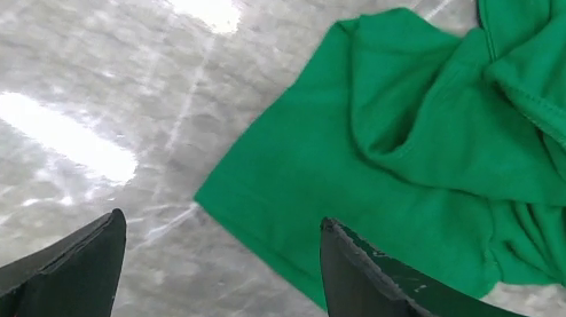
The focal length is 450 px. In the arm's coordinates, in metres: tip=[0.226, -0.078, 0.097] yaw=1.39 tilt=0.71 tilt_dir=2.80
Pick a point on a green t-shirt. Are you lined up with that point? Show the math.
Green t-shirt: pixel (455, 149)
Where the gripper would land, going straight down: (207, 175)
Offset right in the image ≈ 0.121 m
Offset up in the image ≈ 0.017 m
Image right, in the arm's axes = (cos(yaw), sin(yaw)) = (cos(1.39), sin(1.39)) = (0.180, 0.984)
Image up, in the arm's axes = (-sin(yaw), cos(yaw)) = (-0.984, 0.180)
Move = offset right · image right + offset up · image up = 0.121 · (0.180, 0.984) + 0.017 · (-0.984, 0.180) = (0.005, 0.122) m
Goal = tip + move = (0.226, -0.078) + (0.005, 0.122) = (0.231, 0.044) m
Length of the move = √(0.005² + 0.122²) = 0.122 m
Lined up (within 0.02 m)? 0.122 ≥ 0.02, so no
